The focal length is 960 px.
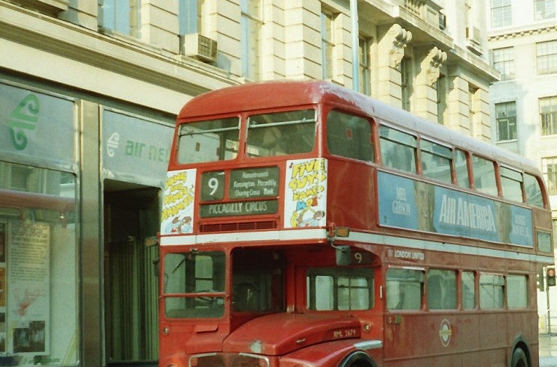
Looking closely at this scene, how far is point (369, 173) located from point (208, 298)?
2446mm

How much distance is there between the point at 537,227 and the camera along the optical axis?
1716 centimetres

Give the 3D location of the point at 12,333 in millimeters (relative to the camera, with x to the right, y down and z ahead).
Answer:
(-4317, 2451, 15896)

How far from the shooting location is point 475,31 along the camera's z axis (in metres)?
35.0

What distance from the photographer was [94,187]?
698 inches

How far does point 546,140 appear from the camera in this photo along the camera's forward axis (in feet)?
213

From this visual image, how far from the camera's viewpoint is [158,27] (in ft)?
64.0

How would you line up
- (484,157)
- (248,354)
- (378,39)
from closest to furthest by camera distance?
(248,354) < (484,157) < (378,39)

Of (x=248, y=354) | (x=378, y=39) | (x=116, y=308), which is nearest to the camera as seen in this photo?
(x=248, y=354)

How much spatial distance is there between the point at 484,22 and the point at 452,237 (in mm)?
24207

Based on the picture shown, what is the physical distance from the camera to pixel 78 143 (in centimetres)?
1753

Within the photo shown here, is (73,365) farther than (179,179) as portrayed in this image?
Yes

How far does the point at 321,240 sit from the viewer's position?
10689 mm

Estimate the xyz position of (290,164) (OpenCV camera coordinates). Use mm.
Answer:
(139, -221, 11010)

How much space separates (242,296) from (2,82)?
6.97 m

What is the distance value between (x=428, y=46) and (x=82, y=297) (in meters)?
16.3

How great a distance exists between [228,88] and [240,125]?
74 cm

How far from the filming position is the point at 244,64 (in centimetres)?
2244

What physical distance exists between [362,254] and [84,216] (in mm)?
7263

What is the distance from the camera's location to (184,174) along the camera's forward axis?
461 inches

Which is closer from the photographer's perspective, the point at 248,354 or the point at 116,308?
the point at 248,354

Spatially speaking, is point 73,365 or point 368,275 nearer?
point 368,275

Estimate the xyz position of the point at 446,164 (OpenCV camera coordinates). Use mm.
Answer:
(2421, -273, 13727)
